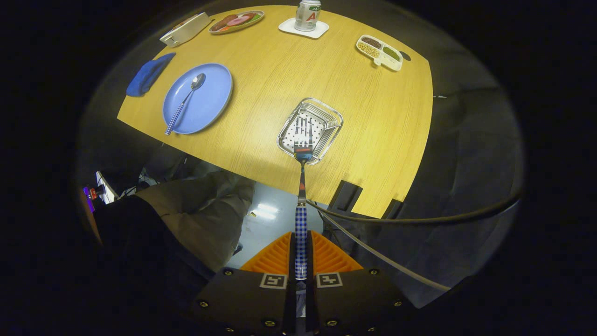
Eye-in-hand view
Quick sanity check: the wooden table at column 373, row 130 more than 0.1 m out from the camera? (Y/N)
Y.
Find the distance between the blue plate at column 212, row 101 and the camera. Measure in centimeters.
Roughly 26.7 cm from the viewpoint.
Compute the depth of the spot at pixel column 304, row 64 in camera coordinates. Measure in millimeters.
It's 274 mm away.
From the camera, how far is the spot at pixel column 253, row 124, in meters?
0.303 m or so.
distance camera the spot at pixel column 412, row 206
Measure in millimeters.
About 371 mm from the camera.
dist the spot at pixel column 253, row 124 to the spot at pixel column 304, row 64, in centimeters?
Approximately 21.2 cm.
